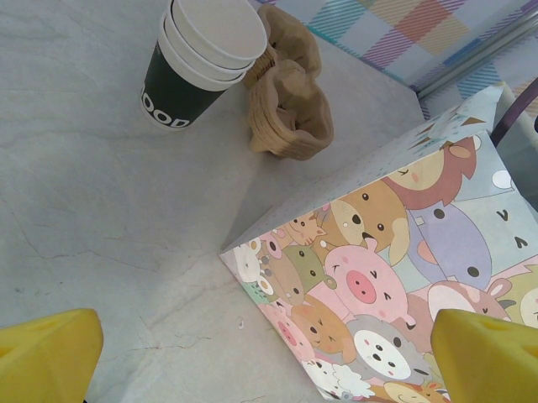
<question>Say someone nudges the patterned paper @ <419, 237> straight away from the middle of the picture. Would it slide left or right?</question>
<answer>Right.</answer>
<question>Suppose a robot drags the patterned paper @ <419, 237> a little to the left. Relative to the image, is that toward the centre or away from the centre?</question>
<answer>Toward the centre.</answer>
